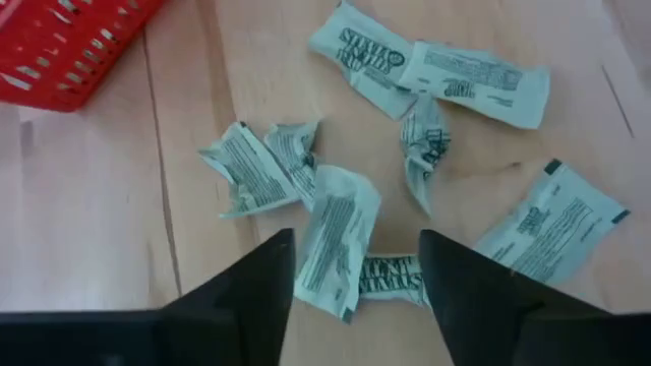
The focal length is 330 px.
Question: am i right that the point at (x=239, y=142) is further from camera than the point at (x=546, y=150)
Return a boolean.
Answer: True

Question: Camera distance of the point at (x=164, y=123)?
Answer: 173 millimeters.

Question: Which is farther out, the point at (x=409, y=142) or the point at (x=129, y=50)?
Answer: The point at (x=129, y=50).

